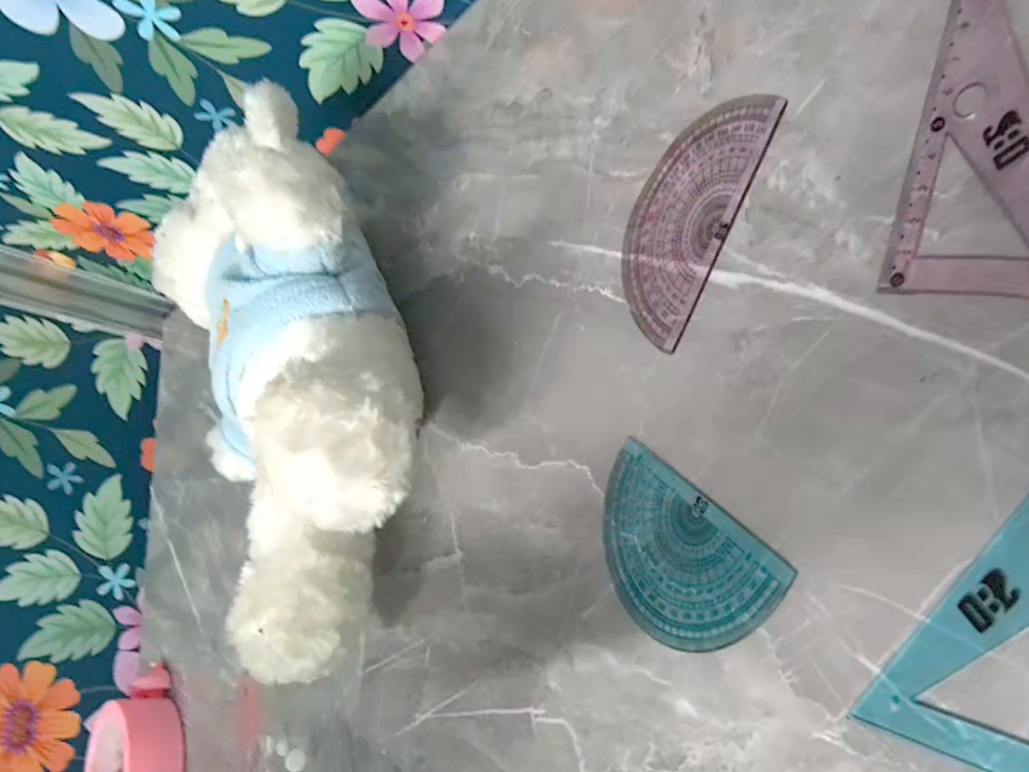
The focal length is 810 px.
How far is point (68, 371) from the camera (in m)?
0.805
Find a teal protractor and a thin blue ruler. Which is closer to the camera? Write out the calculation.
Teal protractor: pixel (698, 574), depth ~ 31.2 cm
Thin blue ruler: pixel (1012, 590), depth ~ 23.5 cm
Comparison: 23.5 < 31.2
Closer to the camera: thin blue ruler
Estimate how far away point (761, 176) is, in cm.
31.8
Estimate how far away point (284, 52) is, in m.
0.541
